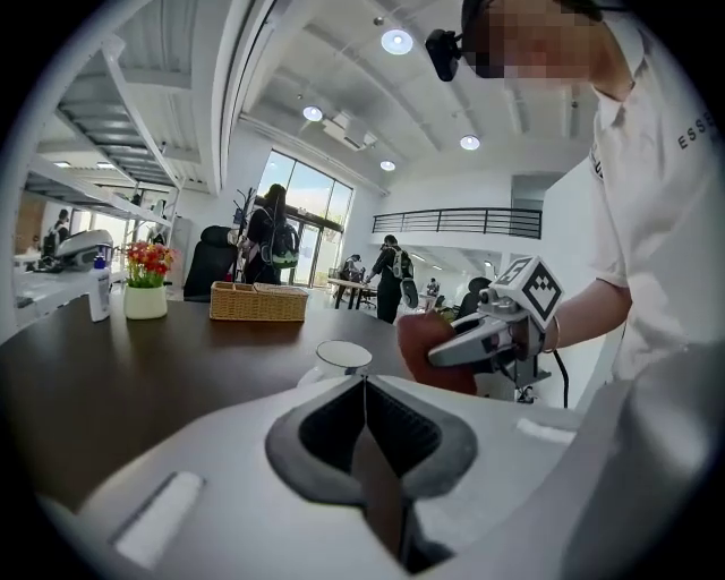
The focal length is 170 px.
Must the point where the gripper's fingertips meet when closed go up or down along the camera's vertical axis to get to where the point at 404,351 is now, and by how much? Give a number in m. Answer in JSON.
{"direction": "down", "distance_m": 0.031}

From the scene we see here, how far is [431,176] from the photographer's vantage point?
17.020 ft

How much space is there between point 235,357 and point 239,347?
1.75 inches

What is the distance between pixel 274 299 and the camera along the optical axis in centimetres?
51.2

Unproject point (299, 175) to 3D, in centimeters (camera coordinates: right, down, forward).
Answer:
(-226.2, -407.2, 514.5)

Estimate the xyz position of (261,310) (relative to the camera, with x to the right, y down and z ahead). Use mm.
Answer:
(-322, 64, 487)

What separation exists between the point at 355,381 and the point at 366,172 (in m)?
7.475

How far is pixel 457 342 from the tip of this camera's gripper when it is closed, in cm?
12.3

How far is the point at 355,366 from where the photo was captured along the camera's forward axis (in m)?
0.202

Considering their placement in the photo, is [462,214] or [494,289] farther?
[462,214]

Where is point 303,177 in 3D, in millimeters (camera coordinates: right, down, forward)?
(-2168, -4039, 5254)

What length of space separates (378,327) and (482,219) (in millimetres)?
5250

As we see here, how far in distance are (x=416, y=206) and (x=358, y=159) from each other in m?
2.866

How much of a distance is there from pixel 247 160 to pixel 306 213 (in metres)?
2.623

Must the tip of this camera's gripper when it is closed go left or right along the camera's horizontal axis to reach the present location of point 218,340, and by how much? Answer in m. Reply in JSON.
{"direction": "left", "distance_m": 0.342}

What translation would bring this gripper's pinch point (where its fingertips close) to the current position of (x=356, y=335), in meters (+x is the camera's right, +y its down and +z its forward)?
(-0.034, 0.103, 0.465)

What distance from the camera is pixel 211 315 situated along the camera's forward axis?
0.397 meters

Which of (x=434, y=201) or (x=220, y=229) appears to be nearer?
(x=220, y=229)

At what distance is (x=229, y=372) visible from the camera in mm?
235

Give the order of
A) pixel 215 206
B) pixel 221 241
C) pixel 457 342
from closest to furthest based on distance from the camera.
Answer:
pixel 457 342, pixel 221 241, pixel 215 206

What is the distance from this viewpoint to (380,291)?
269.7cm

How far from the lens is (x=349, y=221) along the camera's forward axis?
253.88 inches

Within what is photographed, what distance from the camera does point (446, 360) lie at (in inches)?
7.11

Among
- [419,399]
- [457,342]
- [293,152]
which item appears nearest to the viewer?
[419,399]

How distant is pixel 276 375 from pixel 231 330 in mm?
230

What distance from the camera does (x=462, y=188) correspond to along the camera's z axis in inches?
175.29
